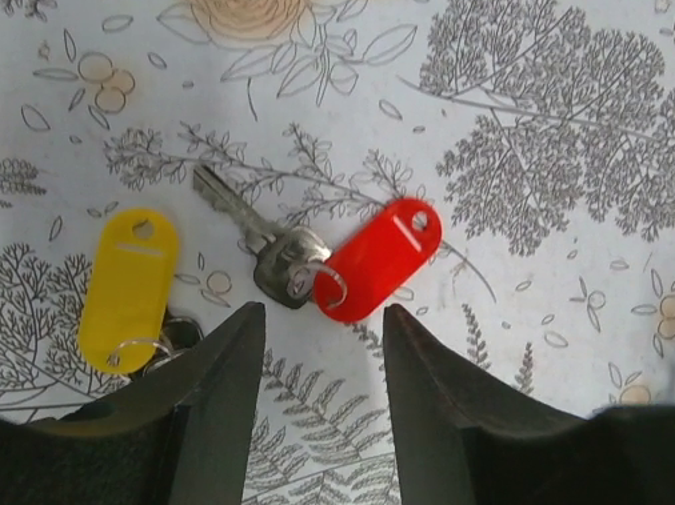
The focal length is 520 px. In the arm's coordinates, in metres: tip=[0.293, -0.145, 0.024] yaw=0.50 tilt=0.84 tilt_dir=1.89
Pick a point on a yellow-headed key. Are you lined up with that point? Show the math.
Yellow-headed key: pixel (132, 288)
Spot straight below the gripper: (314, 308)
Offset right in the picture: about -0.053 m
Offset up in the picture: about 0.007 m
Picture right, in the arm's axes = (cos(yaw), sin(yaw)) = (cos(0.50), sin(0.50)) = (0.878, 0.479)
Picture up, in the arm's axes = (-sin(yaw), cos(yaw)) = (-0.479, 0.878)
Move = offset right * picture right + offset up * picture up = -0.053 * (0.878, 0.479) + 0.007 * (-0.479, 0.878) = (-0.050, -0.019) m
New position = tip + move = (0.293, -0.145) + (-0.050, -0.019) = (0.243, -0.164) m
Distance to move = sqrt((-0.050)^2 + (-0.019)^2) = 0.053 m
Lined up (within 0.02 m)? 0.053 >= 0.02, so no
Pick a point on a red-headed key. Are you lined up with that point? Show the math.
Red-headed key: pixel (378, 259)
Spot straight below the gripper: (314, 308)
Offset right in the picture: about 0.021 m
Offset up in the picture: about 0.015 m
Picture right, in the arm's axes = (cos(yaw), sin(yaw)) = (cos(0.50), sin(0.50)) = (0.878, 0.479)
Picture up, in the arm's axes = (-sin(yaw), cos(yaw)) = (-0.479, 0.878)
Move = offset right * picture right + offset up * picture up = 0.021 * (0.878, 0.479) + 0.015 * (-0.479, 0.878) = (0.011, 0.023) m
New position = tip + move = (0.293, -0.145) + (0.011, 0.023) = (0.304, -0.122) m
Distance to move = sqrt(0.011^2 + 0.023^2) = 0.025 m
Lined up (within 0.02 m)? 0.025 >= 0.02, so no
